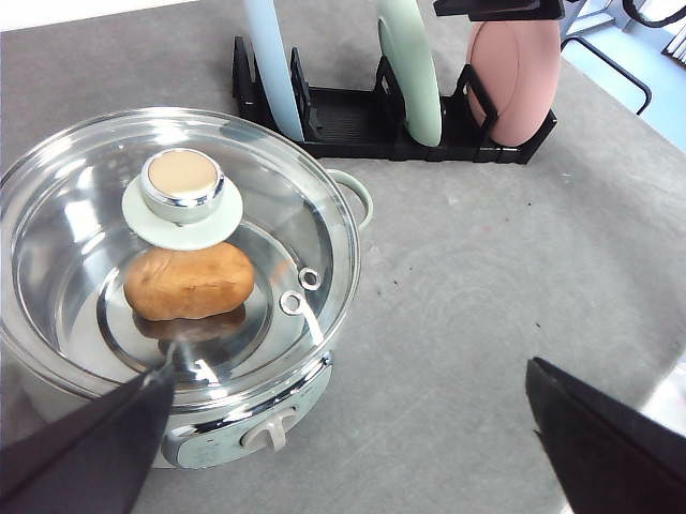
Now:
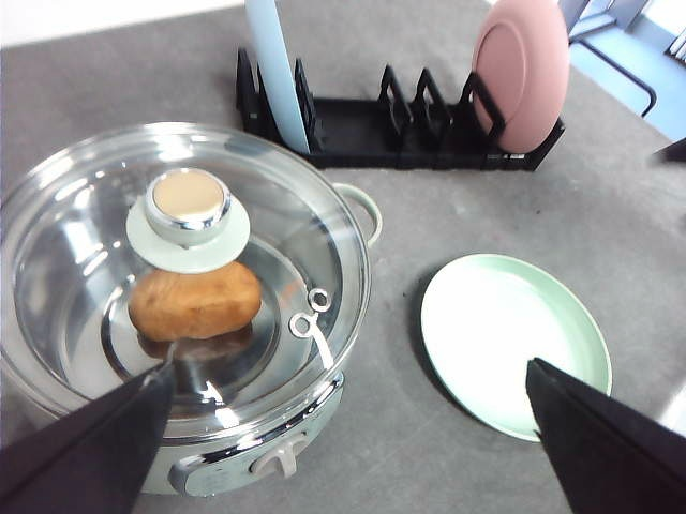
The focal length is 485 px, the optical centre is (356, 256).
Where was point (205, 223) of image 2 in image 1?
[198, 201]
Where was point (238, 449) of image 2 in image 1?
[228, 420]
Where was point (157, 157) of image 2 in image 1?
[153, 140]
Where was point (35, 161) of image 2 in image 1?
[33, 142]
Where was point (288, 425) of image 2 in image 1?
[277, 399]
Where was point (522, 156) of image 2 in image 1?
[514, 149]
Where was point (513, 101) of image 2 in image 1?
[506, 93]
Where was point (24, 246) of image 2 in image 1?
[23, 221]
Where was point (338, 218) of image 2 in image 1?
[329, 201]
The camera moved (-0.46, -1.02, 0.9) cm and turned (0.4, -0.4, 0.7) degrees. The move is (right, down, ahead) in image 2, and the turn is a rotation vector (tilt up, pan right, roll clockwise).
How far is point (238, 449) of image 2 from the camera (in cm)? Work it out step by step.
Match in image 1: (228, 420)
Lens distortion: small
Corrected for the turn = (228, 420) rotated by (-0.4, 0.4, -0.7) degrees = (233, 425)
Shift in y = 425 − 449 = -24 px
Pixels from centre = 425 − 256 = 169 px
Depth = (focal length × move down − pixels from centre × move ahead) ÷ shift = (485 × (-1.02) − 169 × 0.9) ÷ (-24) = (-494.7 − 152.1) ÷ (-24) = -646.8 ÷ (-24) = 26.9 cm
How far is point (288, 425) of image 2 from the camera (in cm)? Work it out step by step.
Match in image 1: (277, 399)
Lens distortion: small
Corrected for the turn = (277, 399) rotated by (-0.4, 0.4, -0.7) degrees = (282, 403)
Shift in y = 403 − 425 = -22 px
Pixels from centre = 403 − 256 = 147 px
Depth = (focal length × move down − pixels from centre × move ahead) ÷ shift = (485 × (-1.02) − 147 × 0.9) ÷ (-22) = (-494.7 − 132.3) ÷ (-22) = -627 ÷ (-22) = 28.5 cm
